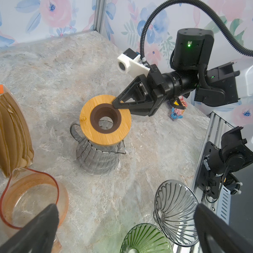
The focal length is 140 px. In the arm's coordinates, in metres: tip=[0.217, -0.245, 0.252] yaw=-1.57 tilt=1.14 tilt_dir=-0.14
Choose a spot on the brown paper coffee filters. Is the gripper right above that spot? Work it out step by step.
Brown paper coffee filters: at (3, 131)
Where the gripper would land: (88, 234)
Error right in the image ≈ -0.180 m
Error up in the image ≈ 0.137 m
Image right, in the arm's axes = (cos(yaw), sin(yaw)) = (cos(-1.57), sin(-1.57)) = (0.001, -1.000)
Image up, in the arm's axes = (-sin(yaw), cos(yaw)) = (1.000, 0.001)
Move = error right × image right + error up × image up = -0.180 × (0.001, -1.000) + 0.137 × (1.000, 0.001) = (0.137, 0.180) m
New position = tip + move = (0.217, -0.245) + (0.137, 0.180) = (0.354, -0.065) m
Distance to move = √(0.137² + 0.180²) = 0.226 m
Lined up (within 0.02 m)? 0.226 ≥ 0.02, so no
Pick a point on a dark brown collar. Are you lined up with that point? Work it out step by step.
Dark brown collar: at (96, 119)
Where the gripper would land: (88, 234)
Error right in the image ≈ -0.024 m (measured parallel to the ground, though from here the point appears right of the landing spot)
Error up in the image ≈ 0.173 m
Image right, in the arm's axes = (cos(yaw), sin(yaw)) = (cos(-1.57), sin(-1.57)) = (0.001, -1.000)
Image up, in the arm's axes = (-sin(yaw), cos(yaw)) = (1.000, 0.001)
Move = error right × image right + error up × image up = -0.024 × (0.001, -1.000) + 0.173 × (1.000, 0.001) = (0.173, 0.024) m
New position = tip + move = (0.217, -0.245) + (0.173, 0.024) = (0.390, -0.221) m
Distance to move = √(0.173² + 0.024²) = 0.175 m
Lined up (within 0.02 m)? 0.175 ≥ 0.02, so no
